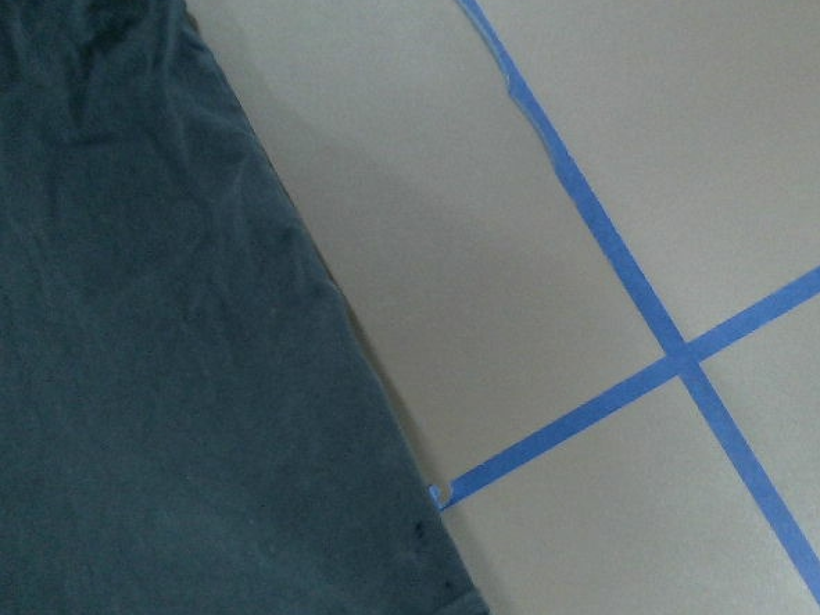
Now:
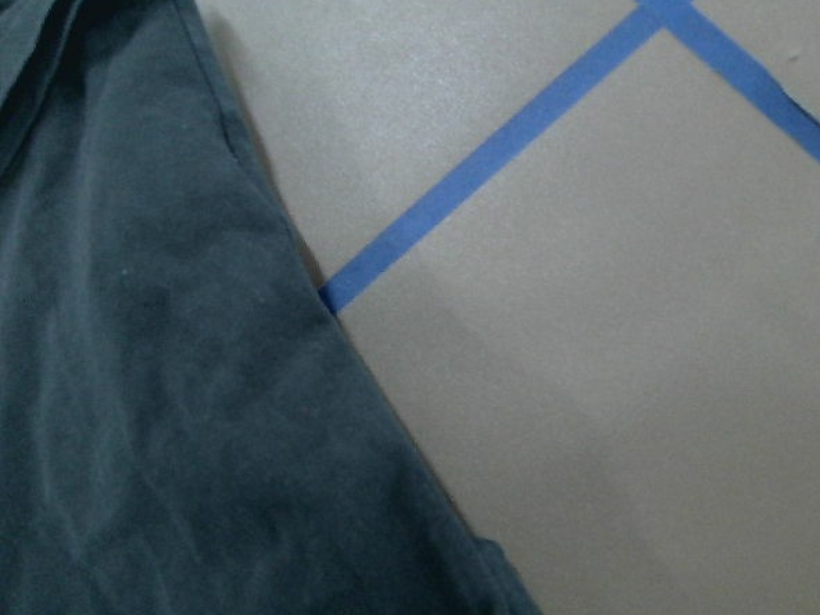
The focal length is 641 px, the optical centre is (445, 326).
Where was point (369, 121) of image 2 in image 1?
out of view
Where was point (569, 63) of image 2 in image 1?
out of view
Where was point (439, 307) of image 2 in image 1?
out of view
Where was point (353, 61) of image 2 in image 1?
out of view
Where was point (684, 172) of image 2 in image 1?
out of view
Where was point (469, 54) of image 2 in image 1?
out of view
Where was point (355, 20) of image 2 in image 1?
out of view
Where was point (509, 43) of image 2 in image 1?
out of view
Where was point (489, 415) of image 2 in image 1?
out of view
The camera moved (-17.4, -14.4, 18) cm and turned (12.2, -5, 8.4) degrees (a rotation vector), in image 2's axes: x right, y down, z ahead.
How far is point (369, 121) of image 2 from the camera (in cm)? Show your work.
In image 1: out of view, so can't triangulate
Depth ≈ 20.3 cm
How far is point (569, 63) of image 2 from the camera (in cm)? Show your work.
In image 1: out of view, so can't triangulate
Depth ≈ 19.3 cm
